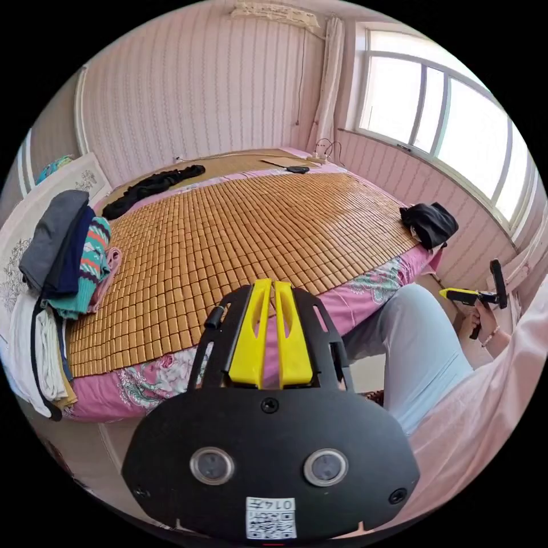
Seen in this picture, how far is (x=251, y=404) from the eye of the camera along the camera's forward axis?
0.149 ft

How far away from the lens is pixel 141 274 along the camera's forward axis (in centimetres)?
40.2

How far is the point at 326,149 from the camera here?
168.5 centimetres

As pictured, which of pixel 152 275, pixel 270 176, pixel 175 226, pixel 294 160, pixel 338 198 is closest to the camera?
pixel 152 275

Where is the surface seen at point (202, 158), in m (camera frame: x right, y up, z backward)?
(-0.819, 1.319, -1.362)

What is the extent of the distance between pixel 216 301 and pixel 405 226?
944 millimetres

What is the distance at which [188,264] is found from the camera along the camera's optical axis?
1.423 feet

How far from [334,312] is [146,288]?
1.695 ft

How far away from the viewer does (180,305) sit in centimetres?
35.3

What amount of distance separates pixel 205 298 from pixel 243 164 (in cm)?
126.0

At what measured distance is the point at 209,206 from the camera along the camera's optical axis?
655mm

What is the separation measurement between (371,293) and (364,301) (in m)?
0.043

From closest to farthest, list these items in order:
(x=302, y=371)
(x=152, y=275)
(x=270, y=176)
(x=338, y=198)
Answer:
(x=302, y=371) < (x=152, y=275) < (x=338, y=198) < (x=270, y=176)

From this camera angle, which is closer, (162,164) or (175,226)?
(175,226)

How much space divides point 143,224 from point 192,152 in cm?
147.6

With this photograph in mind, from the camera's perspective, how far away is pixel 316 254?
1.608ft

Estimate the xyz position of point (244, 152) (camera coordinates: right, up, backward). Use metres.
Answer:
(-0.363, 1.424, -1.464)

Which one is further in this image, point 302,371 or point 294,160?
point 294,160

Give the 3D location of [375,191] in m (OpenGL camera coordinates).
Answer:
(0.732, 0.646, -0.953)

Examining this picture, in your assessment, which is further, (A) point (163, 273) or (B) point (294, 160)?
(B) point (294, 160)

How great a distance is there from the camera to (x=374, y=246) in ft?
1.765

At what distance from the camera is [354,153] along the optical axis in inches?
58.92

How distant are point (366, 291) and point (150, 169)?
230.7cm
